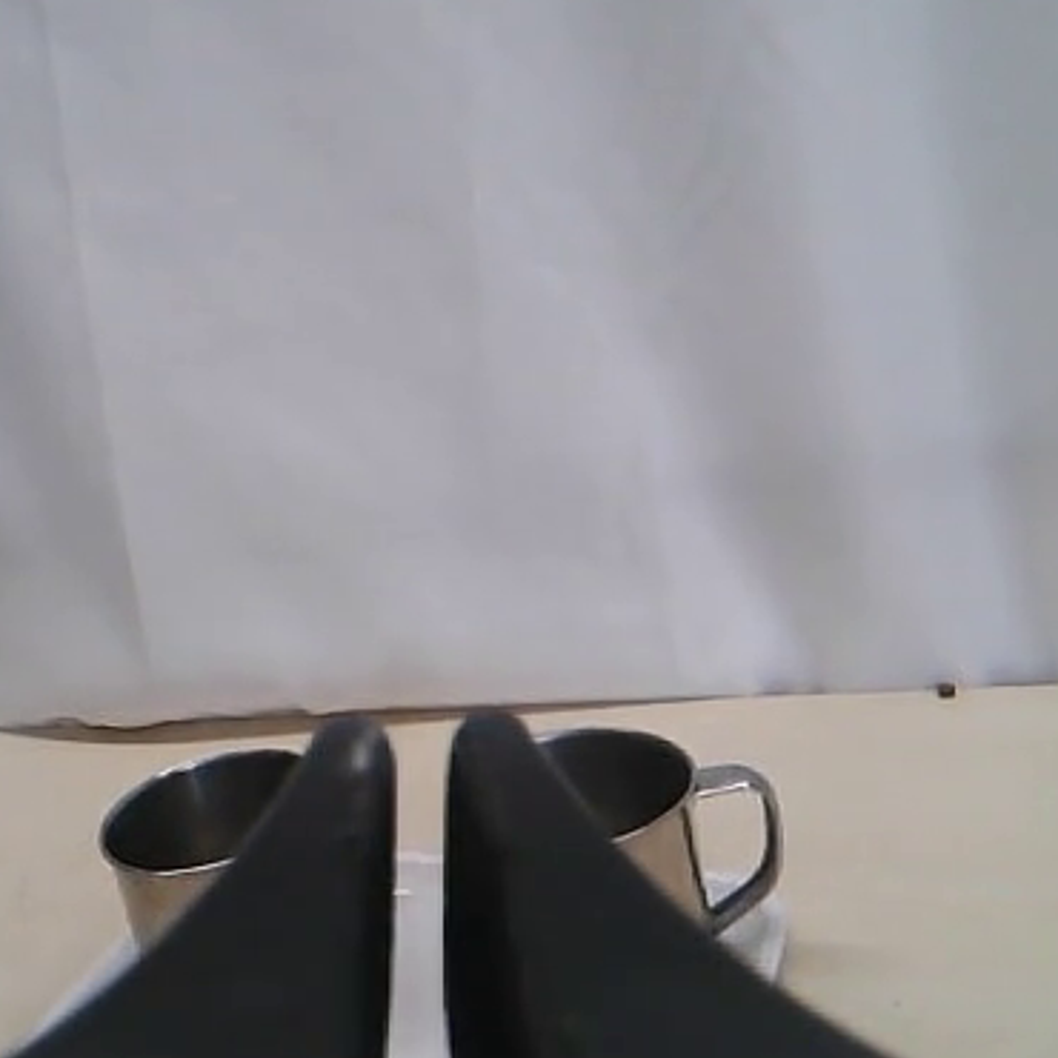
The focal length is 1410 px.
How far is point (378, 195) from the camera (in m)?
0.656
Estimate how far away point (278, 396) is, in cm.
70.1
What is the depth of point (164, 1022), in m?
0.070
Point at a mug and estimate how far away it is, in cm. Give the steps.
Position in the image: (639, 782)
Endpoints: (608, 730), (770, 891)
Apparent size = sqrt((770 - 608)**2 + (891 - 730)**2) = 228 px
True size ~ 7.7 cm
Depth = focal length * true size / apparent size = 1410 * 7.7 / 228 = 47.6 cm
